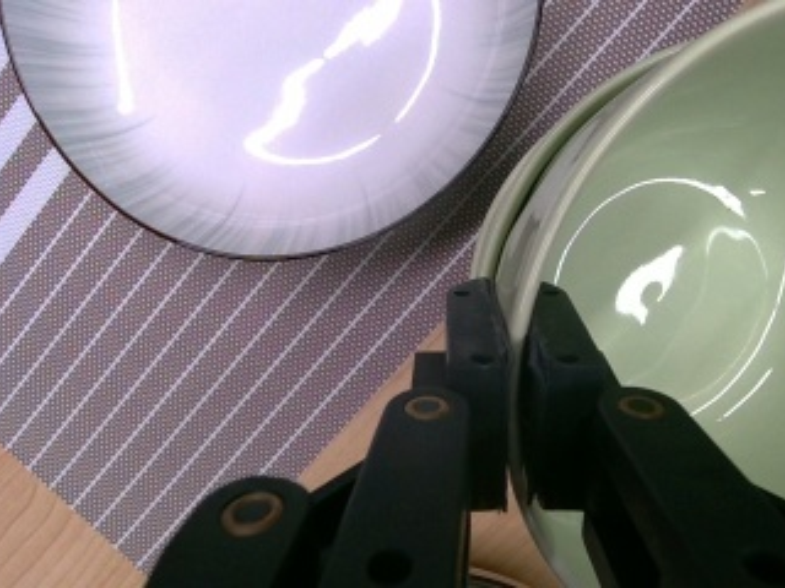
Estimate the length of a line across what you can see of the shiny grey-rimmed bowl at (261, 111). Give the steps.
Actual size ≈ 15.0 cm
Edge pixels: (47, 129), (491, 129)
Apparent size = 491 - 47 = 444 px
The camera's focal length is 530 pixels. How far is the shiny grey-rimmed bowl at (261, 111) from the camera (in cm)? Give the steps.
Depth = focal length × actual size / apparent size = 530 × 15.0 / 444 = 17.9 cm
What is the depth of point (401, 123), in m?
0.193
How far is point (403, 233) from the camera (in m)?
0.205
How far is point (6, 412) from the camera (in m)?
0.230
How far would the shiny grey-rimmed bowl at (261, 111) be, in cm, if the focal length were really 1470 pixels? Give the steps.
Depth = focal length × actual size / apparent size = 1470 × 15.0 / 444 = 49.7 cm
